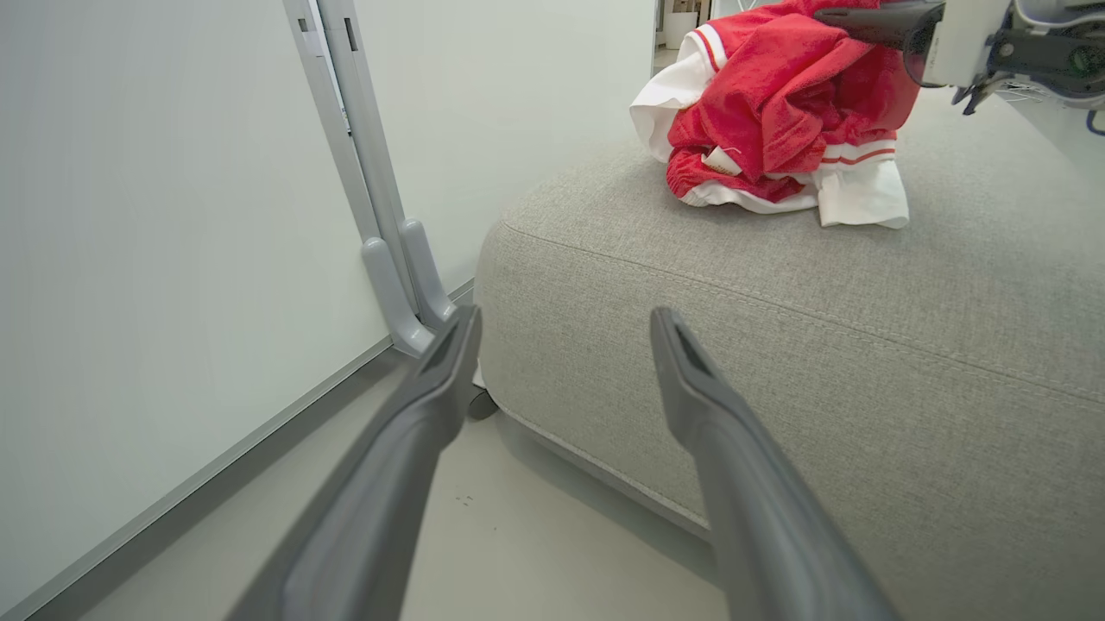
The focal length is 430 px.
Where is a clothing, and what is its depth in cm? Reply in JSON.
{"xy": [777, 113], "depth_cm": 25.9}
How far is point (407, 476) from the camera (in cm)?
6.8
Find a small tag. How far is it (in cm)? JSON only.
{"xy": [716, 159], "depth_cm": 29.9}
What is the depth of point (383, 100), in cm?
54.9
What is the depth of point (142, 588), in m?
0.43
